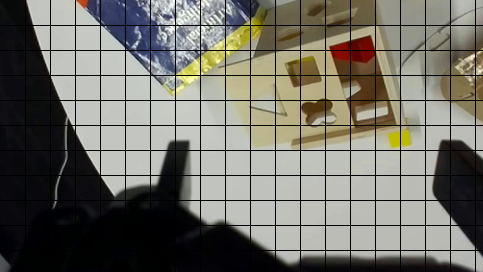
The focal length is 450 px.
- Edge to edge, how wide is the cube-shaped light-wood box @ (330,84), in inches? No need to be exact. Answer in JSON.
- {"value_in": 8}
